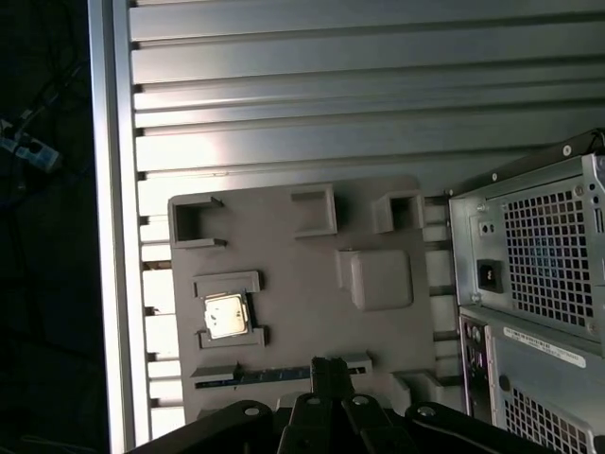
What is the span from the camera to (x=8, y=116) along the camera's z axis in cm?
116.6

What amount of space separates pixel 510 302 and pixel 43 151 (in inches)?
52.51

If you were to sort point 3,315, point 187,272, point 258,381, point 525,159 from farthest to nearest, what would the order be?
1. point 3,315
2. point 187,272
3. point 258,381
4. point 525,159

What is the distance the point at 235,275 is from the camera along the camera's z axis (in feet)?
1.016

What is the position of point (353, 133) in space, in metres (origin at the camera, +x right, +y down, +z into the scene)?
(0.045, -0.088, 0.335)

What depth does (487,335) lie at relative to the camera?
0.268 m

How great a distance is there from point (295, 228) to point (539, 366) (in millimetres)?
197

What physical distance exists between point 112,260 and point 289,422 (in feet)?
0.930

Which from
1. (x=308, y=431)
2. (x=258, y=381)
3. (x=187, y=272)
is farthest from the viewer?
(x=187, y=272)

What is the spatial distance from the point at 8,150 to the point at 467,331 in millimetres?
1366

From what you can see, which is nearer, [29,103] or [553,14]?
[553,14]

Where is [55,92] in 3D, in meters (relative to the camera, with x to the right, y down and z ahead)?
(-0.786, -0.444, 1.174)

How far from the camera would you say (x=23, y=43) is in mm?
1180

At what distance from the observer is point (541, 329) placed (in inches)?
8.66

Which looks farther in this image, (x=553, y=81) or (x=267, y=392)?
(x=553, y=81)

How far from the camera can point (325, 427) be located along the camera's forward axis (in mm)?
92

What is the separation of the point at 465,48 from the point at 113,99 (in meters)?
0.324

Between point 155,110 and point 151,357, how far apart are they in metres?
0.220

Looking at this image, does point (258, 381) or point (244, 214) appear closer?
point (258, 381)

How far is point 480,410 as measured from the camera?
0.289m

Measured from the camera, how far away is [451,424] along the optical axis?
98mm

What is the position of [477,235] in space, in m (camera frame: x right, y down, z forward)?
(0.144, 0.003, 0.307)

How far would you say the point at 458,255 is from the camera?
321 mm
